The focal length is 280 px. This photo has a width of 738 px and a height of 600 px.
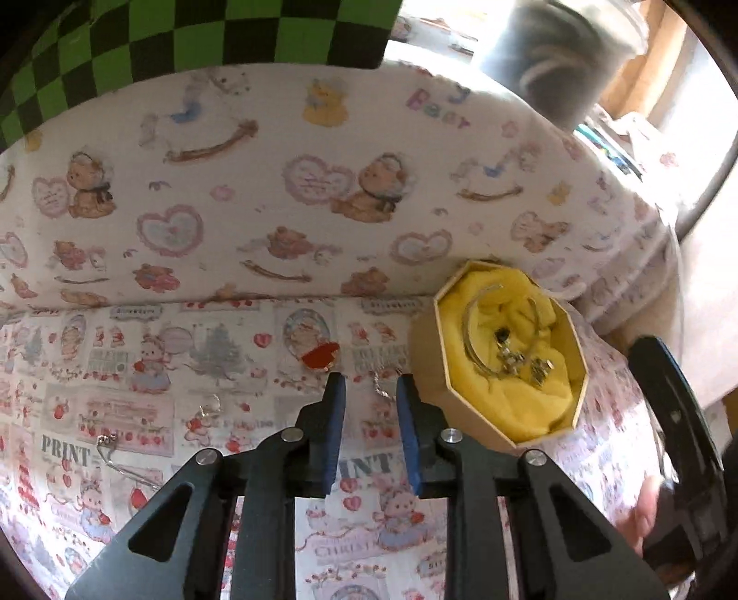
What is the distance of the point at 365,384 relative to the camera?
15.4 cm

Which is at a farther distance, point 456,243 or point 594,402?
point 594,402

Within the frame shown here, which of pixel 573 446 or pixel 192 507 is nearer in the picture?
pixel 192 507

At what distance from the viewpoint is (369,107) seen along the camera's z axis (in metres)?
0.073

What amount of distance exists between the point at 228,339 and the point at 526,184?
176mm

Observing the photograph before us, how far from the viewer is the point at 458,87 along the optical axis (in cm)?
7.0

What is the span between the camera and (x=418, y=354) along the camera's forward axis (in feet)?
0.536

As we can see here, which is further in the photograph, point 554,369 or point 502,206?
point 554,369

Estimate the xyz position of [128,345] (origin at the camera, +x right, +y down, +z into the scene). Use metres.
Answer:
(-0.145, 0.022, 0.125)

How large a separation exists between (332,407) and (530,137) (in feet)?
0.429

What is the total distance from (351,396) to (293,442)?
74 mm

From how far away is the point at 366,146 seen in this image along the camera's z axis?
88 millimetres

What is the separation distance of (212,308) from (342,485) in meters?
0.125

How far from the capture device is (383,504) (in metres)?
0.120

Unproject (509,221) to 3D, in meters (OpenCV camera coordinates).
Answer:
(0.076, -0.046, 0.132)

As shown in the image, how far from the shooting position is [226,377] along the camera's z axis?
0.137 meters

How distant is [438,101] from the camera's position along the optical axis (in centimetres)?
7.3
